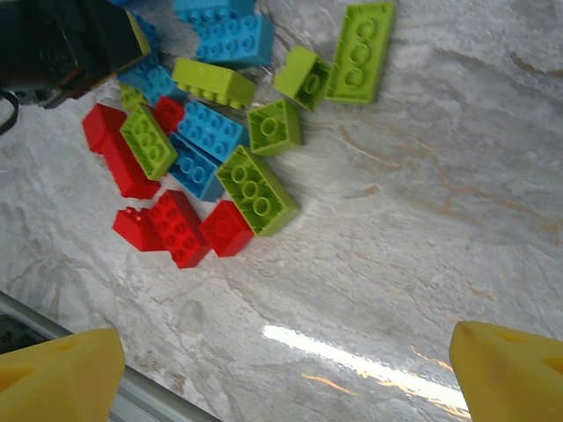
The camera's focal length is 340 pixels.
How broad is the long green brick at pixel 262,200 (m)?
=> 0.036
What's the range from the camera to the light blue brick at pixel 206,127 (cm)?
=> 27.4
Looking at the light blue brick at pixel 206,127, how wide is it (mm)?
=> 31
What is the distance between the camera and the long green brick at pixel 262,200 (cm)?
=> 24.4
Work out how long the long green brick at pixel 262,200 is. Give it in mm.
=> 66
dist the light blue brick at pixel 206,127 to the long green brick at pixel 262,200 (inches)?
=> 3.2
